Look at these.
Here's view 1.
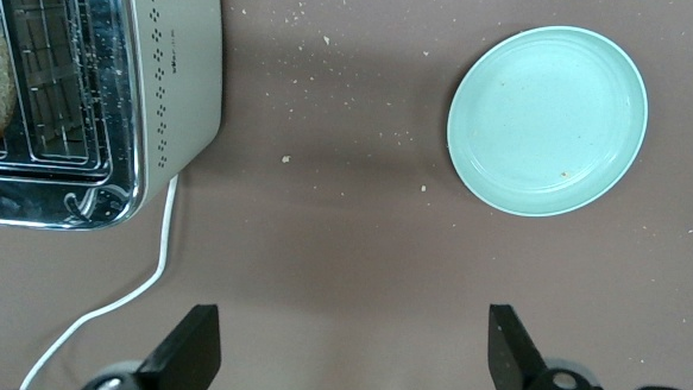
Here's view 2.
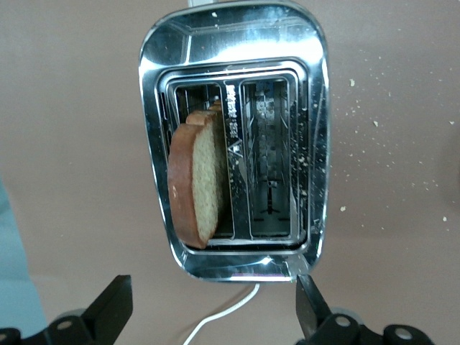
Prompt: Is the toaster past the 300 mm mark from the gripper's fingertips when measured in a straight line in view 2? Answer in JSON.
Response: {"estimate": false}

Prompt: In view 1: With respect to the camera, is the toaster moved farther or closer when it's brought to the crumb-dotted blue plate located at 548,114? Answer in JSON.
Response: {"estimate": "farther"}

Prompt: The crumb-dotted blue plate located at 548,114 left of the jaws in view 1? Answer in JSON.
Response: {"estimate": false}

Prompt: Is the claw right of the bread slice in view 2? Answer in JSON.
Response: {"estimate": true}

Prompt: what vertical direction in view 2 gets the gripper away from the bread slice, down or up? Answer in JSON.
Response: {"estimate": "down"}

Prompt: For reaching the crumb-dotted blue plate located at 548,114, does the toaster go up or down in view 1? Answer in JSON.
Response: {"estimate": "down"}

